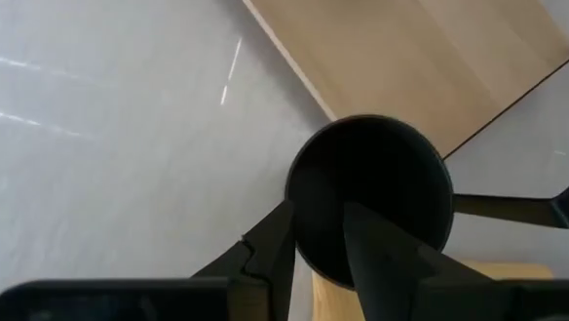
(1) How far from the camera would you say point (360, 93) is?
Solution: 26.4 cm.
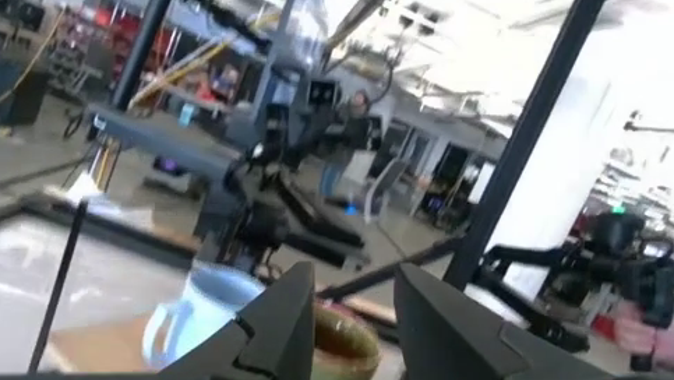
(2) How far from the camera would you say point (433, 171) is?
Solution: 487.0 cm.
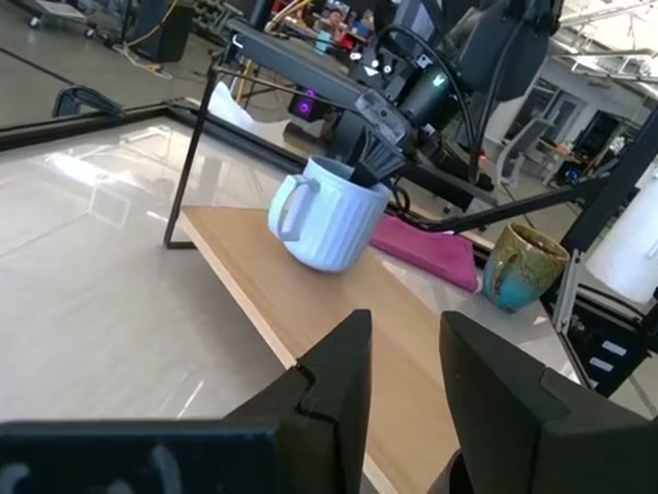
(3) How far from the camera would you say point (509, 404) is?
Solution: 6.4 cm.
